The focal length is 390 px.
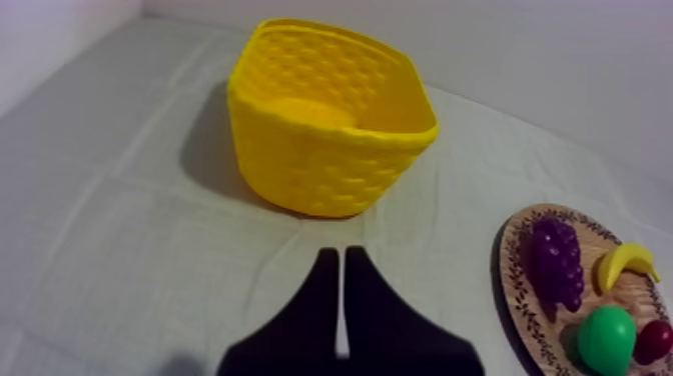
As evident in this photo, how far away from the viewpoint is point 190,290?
287 mm

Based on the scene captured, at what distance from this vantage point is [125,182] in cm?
35.1

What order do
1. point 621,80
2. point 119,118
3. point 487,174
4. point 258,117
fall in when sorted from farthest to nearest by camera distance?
point 621,80, point 487,174, point 119,118, point 258,117

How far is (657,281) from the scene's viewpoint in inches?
17.04

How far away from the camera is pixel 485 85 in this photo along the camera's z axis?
0.717m

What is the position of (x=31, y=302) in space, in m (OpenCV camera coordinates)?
(-0.244, 0.089, 0.229)

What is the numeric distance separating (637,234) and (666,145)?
40.9cm

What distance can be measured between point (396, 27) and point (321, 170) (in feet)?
1.503

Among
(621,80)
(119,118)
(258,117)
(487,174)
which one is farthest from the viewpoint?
(621,80)

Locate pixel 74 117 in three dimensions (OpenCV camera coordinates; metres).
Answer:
(-0.332, -0.093, 0.403)

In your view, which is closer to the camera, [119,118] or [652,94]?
[119,118]

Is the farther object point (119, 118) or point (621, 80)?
point (621, 80)

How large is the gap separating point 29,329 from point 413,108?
0.420 m

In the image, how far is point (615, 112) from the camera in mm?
699

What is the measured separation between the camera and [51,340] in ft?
0.703

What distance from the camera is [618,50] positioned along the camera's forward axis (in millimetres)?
614

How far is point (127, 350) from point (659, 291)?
0.691 m

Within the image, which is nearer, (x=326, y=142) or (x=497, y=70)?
(x=326, y=142)

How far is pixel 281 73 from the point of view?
0.502 meters

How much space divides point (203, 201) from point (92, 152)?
0.152 metres

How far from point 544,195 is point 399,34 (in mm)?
389

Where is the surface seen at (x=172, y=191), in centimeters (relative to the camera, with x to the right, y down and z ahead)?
(-16.2, 0.0, 36.0)

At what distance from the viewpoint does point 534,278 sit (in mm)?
376
